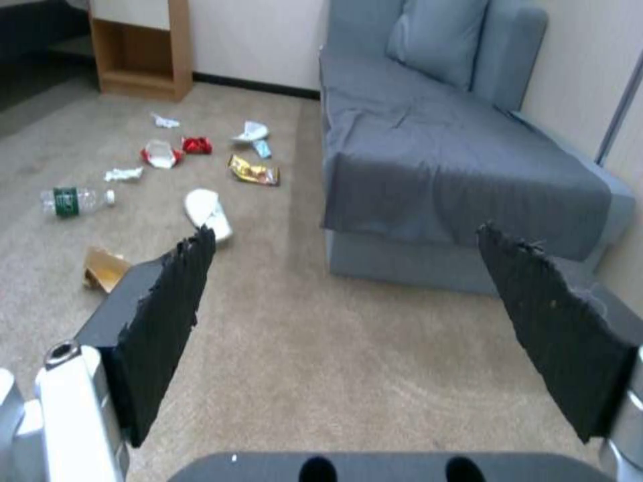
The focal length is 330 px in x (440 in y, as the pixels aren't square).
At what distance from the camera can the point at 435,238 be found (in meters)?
0.818

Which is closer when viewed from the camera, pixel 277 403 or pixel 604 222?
pixel 277 403

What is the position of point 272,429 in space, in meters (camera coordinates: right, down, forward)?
(-0.092, 0.261, 0.595)

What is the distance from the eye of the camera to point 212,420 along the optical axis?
0.591 meters

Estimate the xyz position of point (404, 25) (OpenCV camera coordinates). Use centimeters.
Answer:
(42.0, -83.8, 167.8)

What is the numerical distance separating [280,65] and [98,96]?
101.9cm

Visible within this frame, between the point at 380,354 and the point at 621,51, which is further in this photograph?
the point at 621,51

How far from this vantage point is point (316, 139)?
166.9cm

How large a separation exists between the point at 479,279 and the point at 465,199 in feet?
0.751

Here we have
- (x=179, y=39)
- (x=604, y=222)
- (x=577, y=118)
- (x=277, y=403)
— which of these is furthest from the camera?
(x=179, y=39)

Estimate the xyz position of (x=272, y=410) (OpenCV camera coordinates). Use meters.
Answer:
(-0.097, 0.245, 0.621)

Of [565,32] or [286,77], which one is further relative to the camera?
[286,77]

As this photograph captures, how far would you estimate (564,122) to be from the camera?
111.6 cm

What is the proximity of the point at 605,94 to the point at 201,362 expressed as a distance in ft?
4.113

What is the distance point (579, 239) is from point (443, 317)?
393mm

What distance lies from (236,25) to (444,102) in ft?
4.492

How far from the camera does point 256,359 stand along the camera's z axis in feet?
2.280

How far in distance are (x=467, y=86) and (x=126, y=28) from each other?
6.132 ft

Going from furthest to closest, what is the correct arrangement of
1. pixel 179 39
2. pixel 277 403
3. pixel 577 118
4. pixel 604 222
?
pixel 179 39, pixel 577 118, pixel 604 222, pixel 277 403

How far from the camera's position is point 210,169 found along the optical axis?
1.271 metres

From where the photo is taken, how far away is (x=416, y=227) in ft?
2.632

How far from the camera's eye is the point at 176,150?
135.3 cm

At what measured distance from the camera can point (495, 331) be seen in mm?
849
